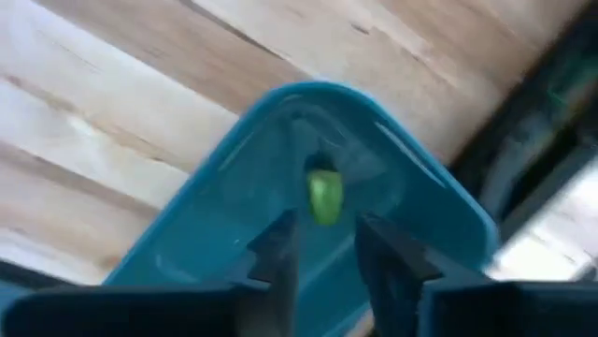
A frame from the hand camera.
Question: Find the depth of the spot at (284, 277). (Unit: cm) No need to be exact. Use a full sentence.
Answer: The distance between the lens and the spot at (284, 277) is 7cm.

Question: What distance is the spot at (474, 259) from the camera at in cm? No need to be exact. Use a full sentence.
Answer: The spot at (474, 259) sits 16cm from the camera.

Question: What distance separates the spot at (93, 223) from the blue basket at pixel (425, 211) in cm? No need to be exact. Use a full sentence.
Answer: As the crow flies, the spot at (93, 223) to the blue basket at pixel (425, 211) is 23cm.

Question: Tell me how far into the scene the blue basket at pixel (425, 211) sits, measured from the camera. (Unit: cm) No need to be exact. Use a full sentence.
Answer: The scene depth at the blue basket at pixel (425, 211) is 19cm.

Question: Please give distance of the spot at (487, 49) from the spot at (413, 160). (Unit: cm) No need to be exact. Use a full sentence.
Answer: Measured in 3D, the distance from the spot at (487, 49) to the spot at (413, 160) is 8cm.

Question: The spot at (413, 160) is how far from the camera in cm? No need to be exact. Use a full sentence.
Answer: Looking through the camera, the spot at (413, 160) is about 20cm away.

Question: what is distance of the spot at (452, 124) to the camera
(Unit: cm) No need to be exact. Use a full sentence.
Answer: The picture puts the spot at (452, 124) at a depth of 21cm.

